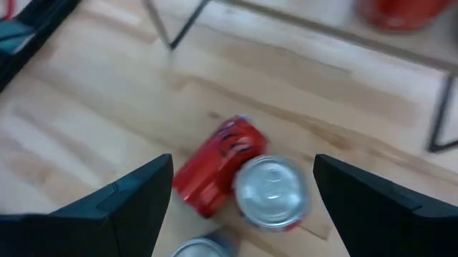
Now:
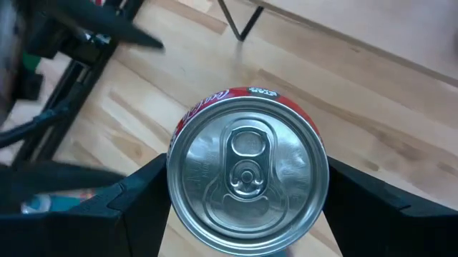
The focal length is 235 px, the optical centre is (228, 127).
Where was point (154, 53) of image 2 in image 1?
[77, 66]
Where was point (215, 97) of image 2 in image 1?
moved
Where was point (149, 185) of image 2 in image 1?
on the gripper
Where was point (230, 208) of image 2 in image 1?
moved
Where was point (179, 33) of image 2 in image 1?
[106, 45]
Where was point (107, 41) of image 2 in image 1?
[15, 52]
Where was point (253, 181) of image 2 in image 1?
moved
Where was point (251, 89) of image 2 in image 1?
moved
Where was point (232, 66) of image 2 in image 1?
[164, 73]
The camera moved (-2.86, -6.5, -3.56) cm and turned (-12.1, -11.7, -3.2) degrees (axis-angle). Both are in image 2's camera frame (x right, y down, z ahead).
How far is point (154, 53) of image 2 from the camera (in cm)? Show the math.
In image 1: (77, 66)
Lens distortion: small
With the camera's turn undone = (77, 66) rotated by (12.1, 11.7, 3.2) degrees = (134, 11)
Shift in y = 11 - 53 = -42 px
Pixels from centre = 11 - 127 = -116 px
Depth = (focal length × move down - pixels from centre × move ahead) / shift = (235 × (-6.5) - (-116) × (-3.56)) / (-42) = (-1527.5 - 412.96) / (-42) = -1940.46 / (-42) = 46.2 cm
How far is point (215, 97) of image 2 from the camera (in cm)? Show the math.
In image 1: it moved, so can't triangulate
Estimated depth ≈ 8.2 cm
